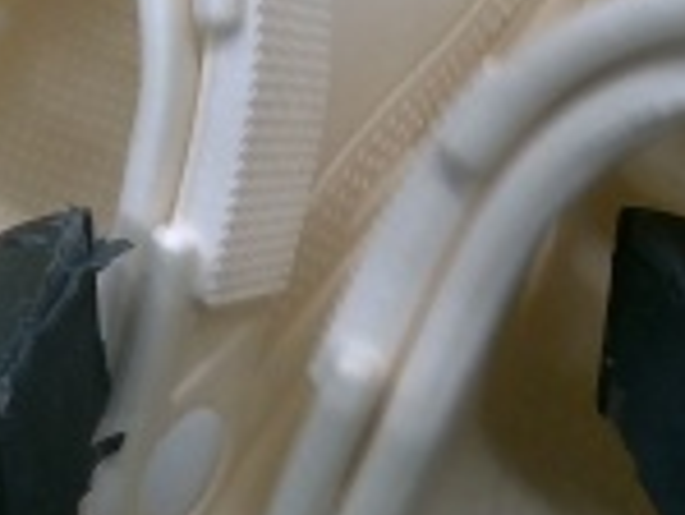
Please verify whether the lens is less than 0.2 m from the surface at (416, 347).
Yes
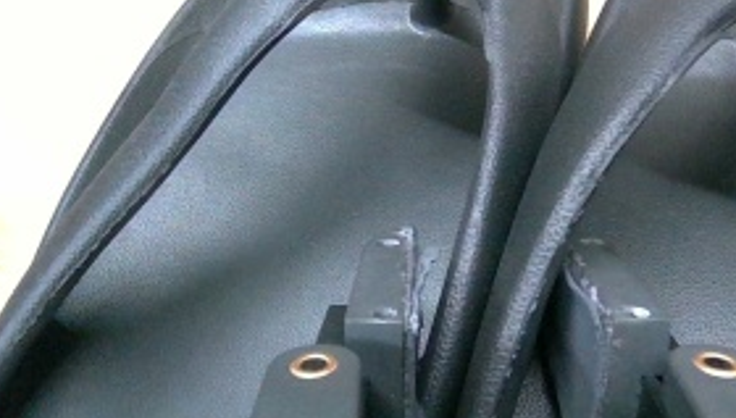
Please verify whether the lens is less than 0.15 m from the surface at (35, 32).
No
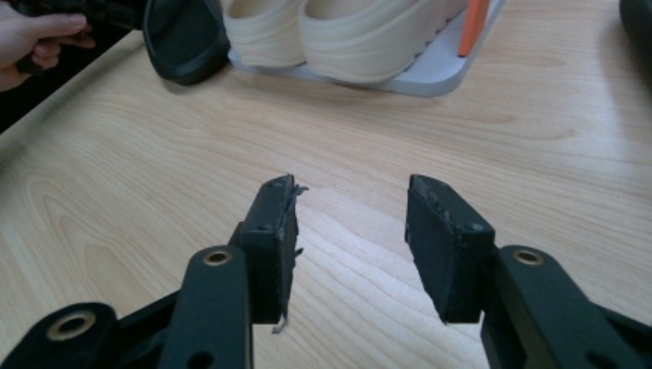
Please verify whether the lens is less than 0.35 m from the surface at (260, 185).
Yes
